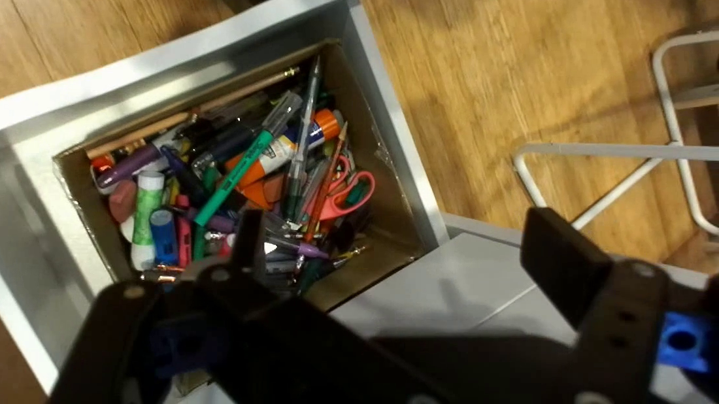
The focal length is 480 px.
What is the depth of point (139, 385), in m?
0.087
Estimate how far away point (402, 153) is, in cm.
39.1
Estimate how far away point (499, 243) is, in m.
0.365
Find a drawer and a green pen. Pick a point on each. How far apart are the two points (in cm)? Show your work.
Drawer: pixel (31, 120), depth ~ 29.6 cm
Green pen: pixel (276, 121), depth ~ 39.5 cm
Offset across the image ~ 14.6 cm
Depth offset = 39.5 - 29.6 = 9.9 cm
Straight-line distance = sqrt(offset across the image**2 + depth offset**2) = sqrt(14.6**2 + 9.9**2) = 17.6 cm
